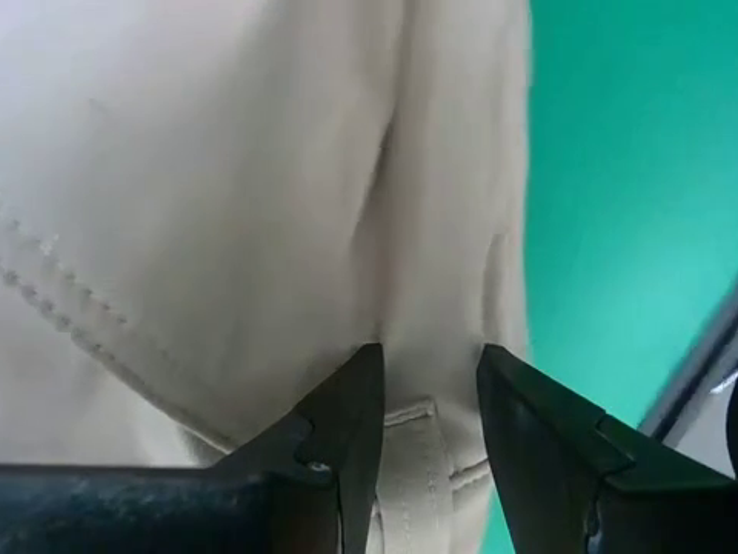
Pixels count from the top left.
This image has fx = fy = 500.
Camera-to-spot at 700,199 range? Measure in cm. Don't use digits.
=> Seventeen centimetres.
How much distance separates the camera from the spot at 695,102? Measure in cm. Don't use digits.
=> Sixteen centimetres.
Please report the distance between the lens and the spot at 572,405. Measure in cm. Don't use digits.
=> Seven centimetres.
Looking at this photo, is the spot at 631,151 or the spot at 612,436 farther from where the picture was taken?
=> The spot at 631,151.
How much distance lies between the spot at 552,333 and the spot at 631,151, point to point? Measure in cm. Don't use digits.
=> Six centimetres.
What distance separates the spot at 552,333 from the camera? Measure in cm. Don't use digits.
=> Seventeen centimetres.
